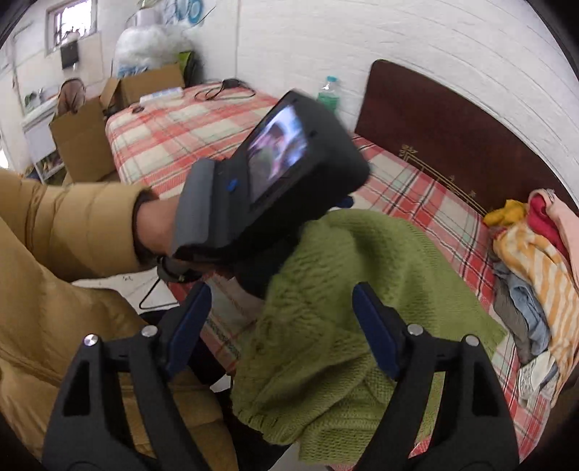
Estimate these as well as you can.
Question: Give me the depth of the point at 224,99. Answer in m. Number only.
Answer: 0.668

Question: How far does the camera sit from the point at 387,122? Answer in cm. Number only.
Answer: 49.3

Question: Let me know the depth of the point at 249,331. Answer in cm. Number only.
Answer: 22.4

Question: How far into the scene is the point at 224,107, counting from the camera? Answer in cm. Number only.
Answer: 62.1

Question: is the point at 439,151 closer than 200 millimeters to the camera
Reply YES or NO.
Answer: NO

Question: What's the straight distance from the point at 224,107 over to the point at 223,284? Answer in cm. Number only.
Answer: 59.6

